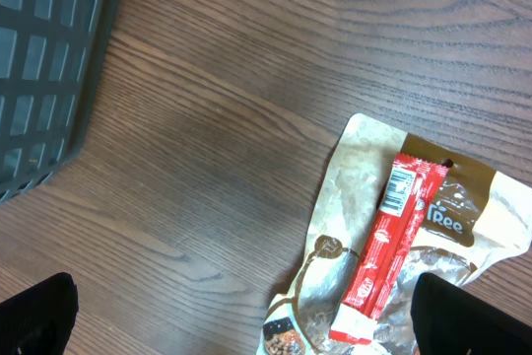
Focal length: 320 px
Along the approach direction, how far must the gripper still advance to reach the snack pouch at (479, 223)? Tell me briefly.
Around 0.123m forward.
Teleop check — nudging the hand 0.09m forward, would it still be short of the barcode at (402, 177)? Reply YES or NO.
YES
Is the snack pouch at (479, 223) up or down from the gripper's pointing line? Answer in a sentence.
Move down.
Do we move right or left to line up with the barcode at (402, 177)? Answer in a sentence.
I'd say right.
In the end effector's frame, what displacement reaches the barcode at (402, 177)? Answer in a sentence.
It's 0.114m to the right, 0.023m down and 0.127m forward.
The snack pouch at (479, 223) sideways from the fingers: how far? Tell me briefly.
0.176m to the right.
